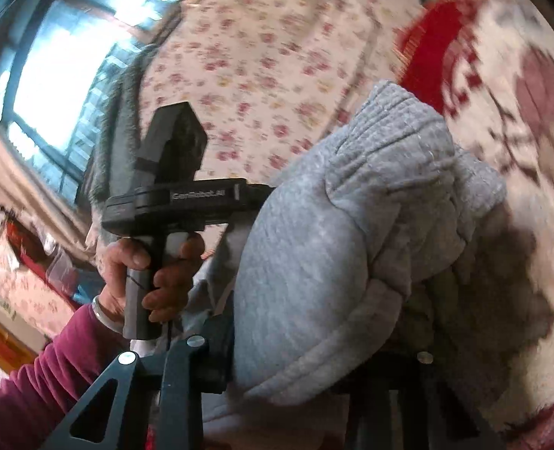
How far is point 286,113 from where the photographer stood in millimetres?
413

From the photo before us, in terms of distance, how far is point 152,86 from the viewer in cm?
47.7

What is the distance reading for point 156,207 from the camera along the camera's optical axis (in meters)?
0.14

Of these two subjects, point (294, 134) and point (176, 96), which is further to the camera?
point (176, 96)

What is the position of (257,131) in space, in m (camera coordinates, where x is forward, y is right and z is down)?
(0.444, -0.038, -0.189)

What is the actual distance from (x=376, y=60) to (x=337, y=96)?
0.356ft

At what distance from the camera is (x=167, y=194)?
0.449 feet

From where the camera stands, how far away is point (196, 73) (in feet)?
1.44

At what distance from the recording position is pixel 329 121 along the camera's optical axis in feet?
1.25

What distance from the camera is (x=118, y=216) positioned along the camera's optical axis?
14.1cm

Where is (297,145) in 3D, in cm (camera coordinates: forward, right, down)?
(41.5, 3.8, -14.9)

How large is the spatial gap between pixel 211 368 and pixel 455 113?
1.135 feet

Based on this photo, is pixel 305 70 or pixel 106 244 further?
pixel 106 244

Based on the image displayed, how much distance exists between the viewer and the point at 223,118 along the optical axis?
0.47 meters

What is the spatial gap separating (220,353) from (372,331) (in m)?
0.05

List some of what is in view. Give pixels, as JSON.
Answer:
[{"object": "grey pants", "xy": [333, 260]}]

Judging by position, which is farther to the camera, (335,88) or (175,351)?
(335,88)

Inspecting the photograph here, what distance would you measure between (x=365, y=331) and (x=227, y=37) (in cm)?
57.6
